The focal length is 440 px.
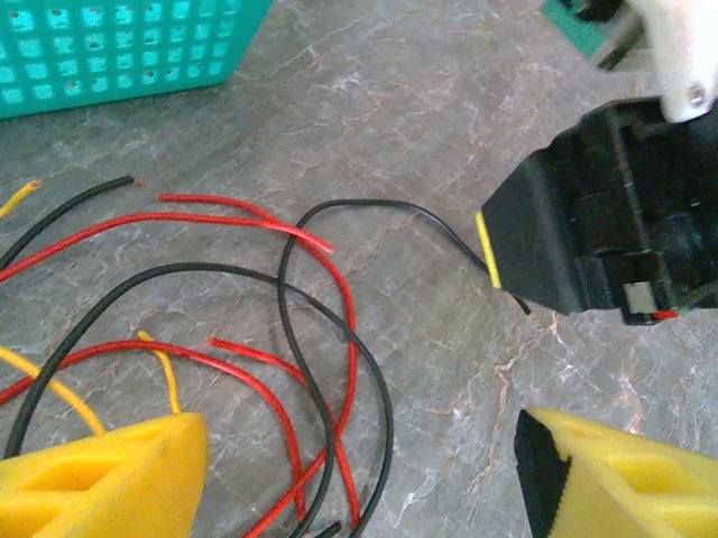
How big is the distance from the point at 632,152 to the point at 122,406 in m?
0.185

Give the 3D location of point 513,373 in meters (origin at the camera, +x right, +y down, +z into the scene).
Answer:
(0.080, 0.052, 0.220)

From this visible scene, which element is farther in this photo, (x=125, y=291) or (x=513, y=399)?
(x=513, y=399)

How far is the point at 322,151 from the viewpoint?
0.792 ft

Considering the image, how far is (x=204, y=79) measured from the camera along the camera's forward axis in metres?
0.220

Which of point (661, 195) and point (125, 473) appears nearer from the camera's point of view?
point (125, 473)

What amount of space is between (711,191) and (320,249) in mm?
149

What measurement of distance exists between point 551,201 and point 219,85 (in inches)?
7.13

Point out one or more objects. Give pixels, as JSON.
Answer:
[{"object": "cables", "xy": [342, 325]}]

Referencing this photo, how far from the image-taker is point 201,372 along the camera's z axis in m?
0.172

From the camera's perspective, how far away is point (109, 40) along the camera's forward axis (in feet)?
0.549

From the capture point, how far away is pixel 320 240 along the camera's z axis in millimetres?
204

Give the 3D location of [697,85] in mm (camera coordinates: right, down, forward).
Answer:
(95, -51, 121)

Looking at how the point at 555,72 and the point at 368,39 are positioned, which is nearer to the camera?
the point at 368,39

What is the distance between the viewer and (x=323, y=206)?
220mm

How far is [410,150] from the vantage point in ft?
0.869

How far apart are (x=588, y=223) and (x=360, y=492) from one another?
12.8 centimetres

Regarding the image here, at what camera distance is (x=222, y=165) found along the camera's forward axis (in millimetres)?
216
